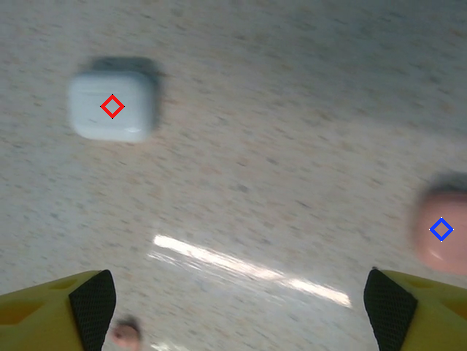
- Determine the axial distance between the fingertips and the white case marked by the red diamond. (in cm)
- The white case marked by the red diamond is 11.1 cm ahead.
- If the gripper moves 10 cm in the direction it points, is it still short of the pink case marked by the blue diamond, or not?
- No.
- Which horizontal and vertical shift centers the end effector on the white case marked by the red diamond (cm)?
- Translate 7.8 cm to the left and 3.4 cm up.
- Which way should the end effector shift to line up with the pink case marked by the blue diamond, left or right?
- The answer is right.
